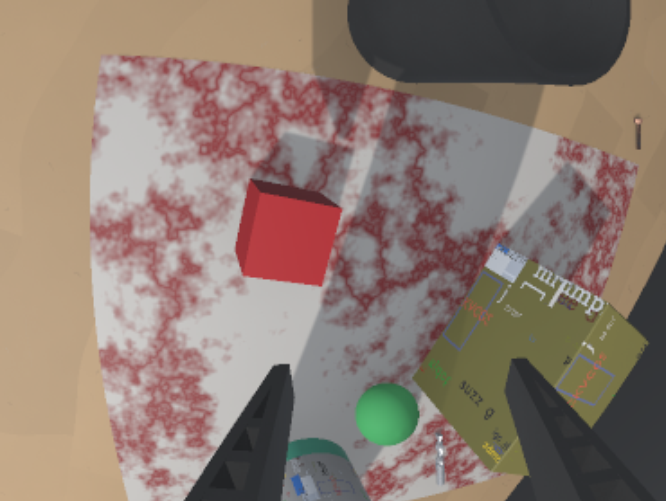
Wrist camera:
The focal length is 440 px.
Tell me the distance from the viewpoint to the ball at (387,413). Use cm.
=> 24.0
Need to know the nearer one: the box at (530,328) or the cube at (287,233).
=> cube
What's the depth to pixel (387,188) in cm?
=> 23.3
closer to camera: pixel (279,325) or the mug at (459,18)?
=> mug at (459,18)
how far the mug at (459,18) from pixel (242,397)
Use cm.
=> 22.2
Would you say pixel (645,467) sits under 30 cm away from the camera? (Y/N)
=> N
